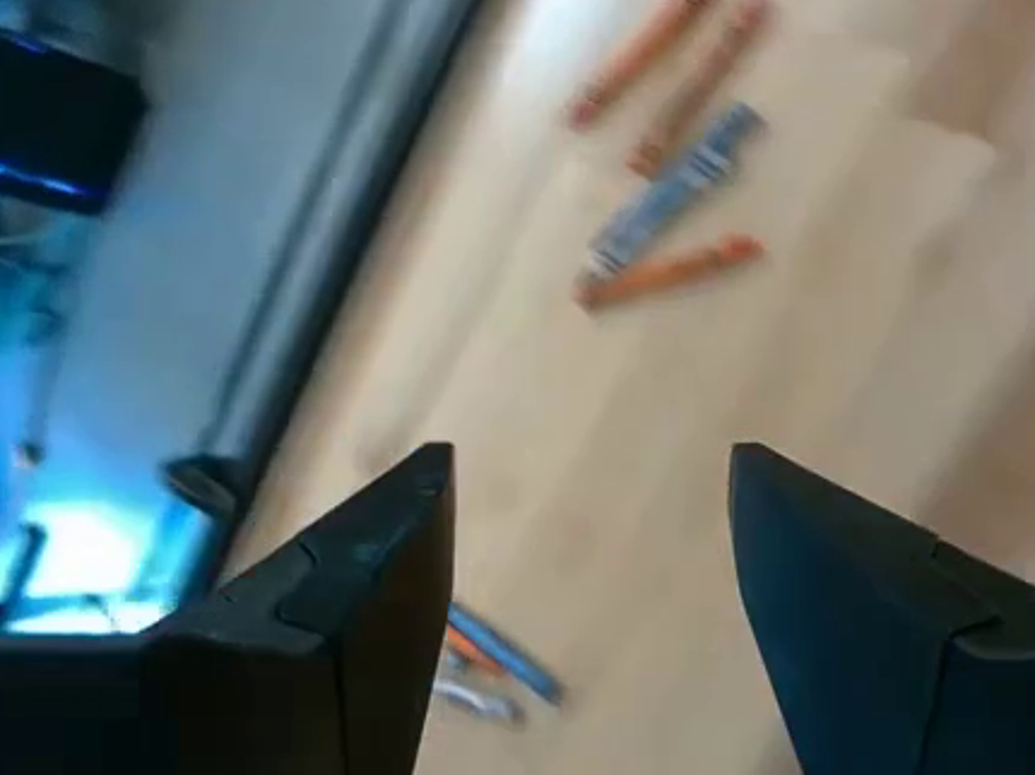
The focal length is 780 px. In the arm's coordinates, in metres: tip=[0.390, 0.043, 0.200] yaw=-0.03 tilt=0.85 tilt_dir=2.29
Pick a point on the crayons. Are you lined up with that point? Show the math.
Crayons: pixel (670, 176)
Where the gripper would land if lowered straight down: (929, 512)
Error right in the picture ≈ -0.086 m
Error up in the picture ≈ 0.147 m
Picture right, in the arm's axes = (cos(yaw), sin(yaw)) = (cos(-0.03), sin(-0.03)) = (1.000, -0.030)
Picture up, in the arm's axes = (-sin(yaw), cos(yaw)) = (0.030, 1.000)
Move = error right × picture right + error up × picture up = -0.086 × (1.000, -0.030) + 0.147 × (0.030, 1.000) = (-0.082, 0.150) m
New position = tip + move = (0.390, 0.043) + (-0.082, 0.150) = (0.308, 0.193) m
Distance to move = √((-0.082)² + 0.150²) = 0.171 m
Lined up (within 0.02 m)? 0.171 ≥ 0.02, so no
